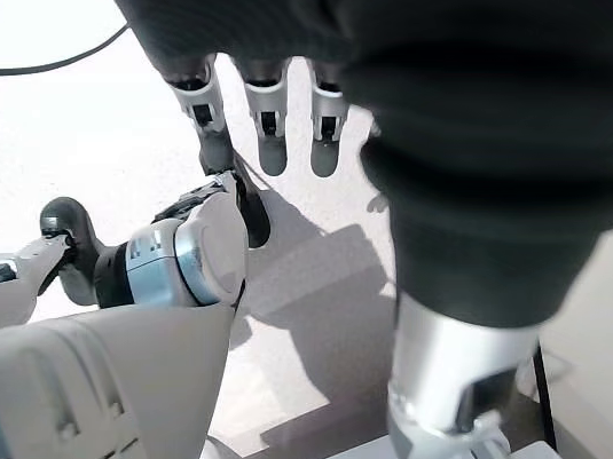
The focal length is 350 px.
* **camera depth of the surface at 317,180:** 0.650 m
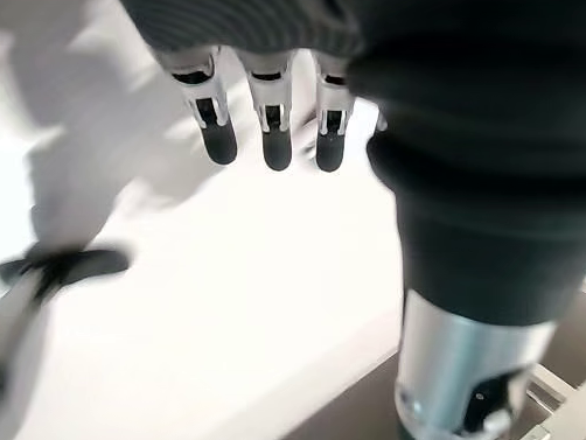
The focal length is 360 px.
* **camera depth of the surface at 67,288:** 0.648 m
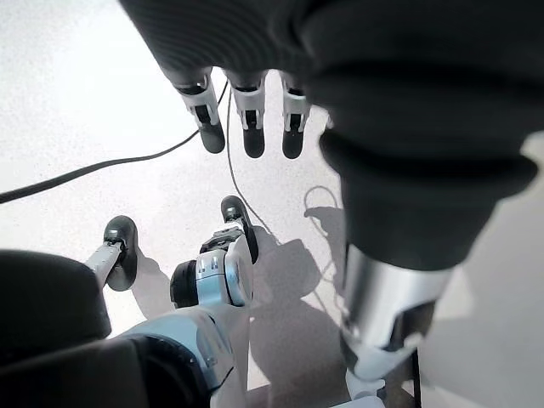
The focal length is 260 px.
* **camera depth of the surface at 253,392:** 0.772 m
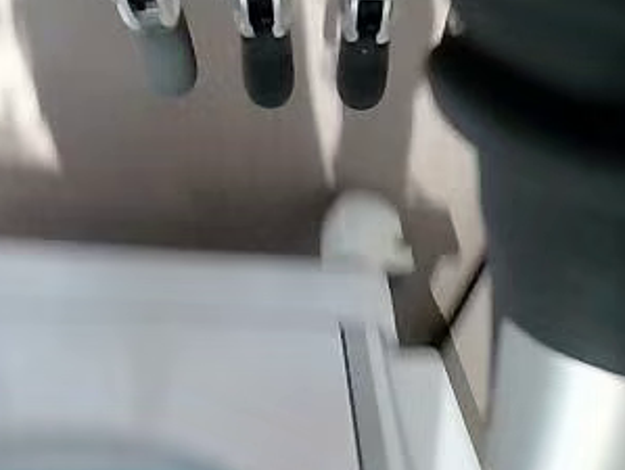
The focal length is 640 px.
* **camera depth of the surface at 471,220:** 0.761 m
